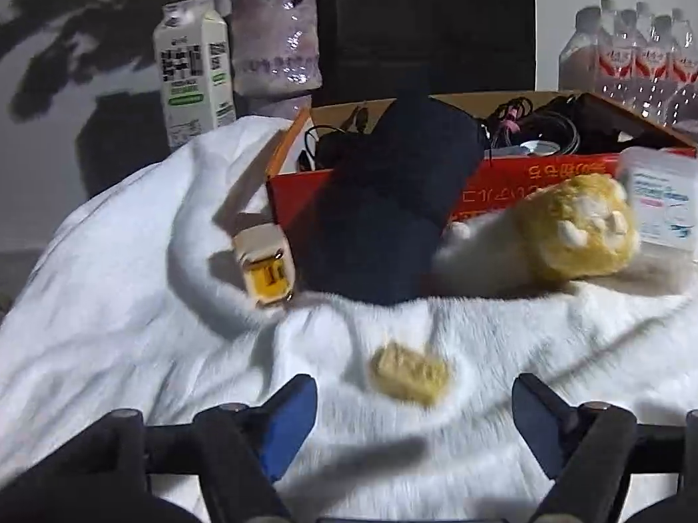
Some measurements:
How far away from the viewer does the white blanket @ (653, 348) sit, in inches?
9

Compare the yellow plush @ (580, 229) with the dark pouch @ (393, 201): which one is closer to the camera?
yellow plush

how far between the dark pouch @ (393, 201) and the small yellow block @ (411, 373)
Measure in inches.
4

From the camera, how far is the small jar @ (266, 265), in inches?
12

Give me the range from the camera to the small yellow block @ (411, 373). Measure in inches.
9

